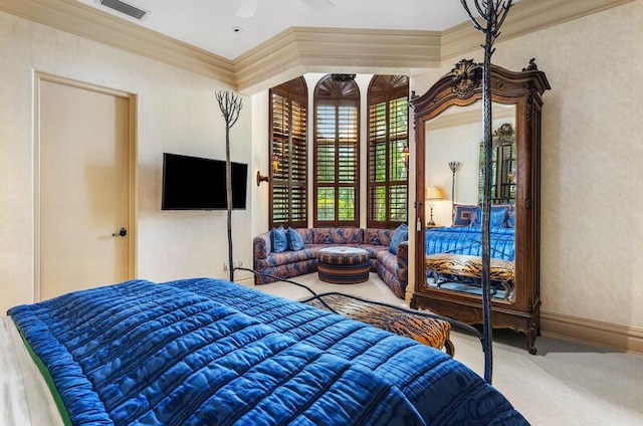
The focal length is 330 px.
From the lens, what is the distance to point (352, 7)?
3.03 metres

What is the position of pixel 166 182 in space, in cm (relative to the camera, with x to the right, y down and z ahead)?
(-164, -32, 345)

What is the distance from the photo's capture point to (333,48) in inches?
138

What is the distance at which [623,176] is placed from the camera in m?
2.53

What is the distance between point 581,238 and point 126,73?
4.50m

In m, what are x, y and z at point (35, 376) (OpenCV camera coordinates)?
(-0.84, 0.48, 0.96)

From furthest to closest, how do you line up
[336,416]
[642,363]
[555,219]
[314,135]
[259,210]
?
[314,135] > [259,210] > [555,219] > [642,363] > [336,416]

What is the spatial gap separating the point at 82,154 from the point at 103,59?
95 centimetres

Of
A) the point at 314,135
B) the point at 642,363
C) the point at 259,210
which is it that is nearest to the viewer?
the point at 642,363

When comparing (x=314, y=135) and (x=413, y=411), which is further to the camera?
(x=314, y=135)

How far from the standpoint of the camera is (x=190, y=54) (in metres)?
3.81

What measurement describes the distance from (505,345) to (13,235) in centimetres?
412

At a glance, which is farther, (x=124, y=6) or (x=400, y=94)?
(x=400, y=94)

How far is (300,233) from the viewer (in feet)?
19.5

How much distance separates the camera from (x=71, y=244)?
3045 mm

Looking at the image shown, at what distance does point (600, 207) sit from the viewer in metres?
2.62

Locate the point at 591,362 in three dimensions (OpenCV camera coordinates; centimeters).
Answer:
(194, 107, 234)

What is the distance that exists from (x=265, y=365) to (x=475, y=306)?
247cm

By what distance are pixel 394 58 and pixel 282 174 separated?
2.87m

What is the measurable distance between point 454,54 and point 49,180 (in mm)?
4072

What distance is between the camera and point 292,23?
3336 millimetres

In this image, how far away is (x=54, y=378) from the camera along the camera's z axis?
2.89 ft

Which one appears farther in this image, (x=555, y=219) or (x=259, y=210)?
(x=259, y=210)
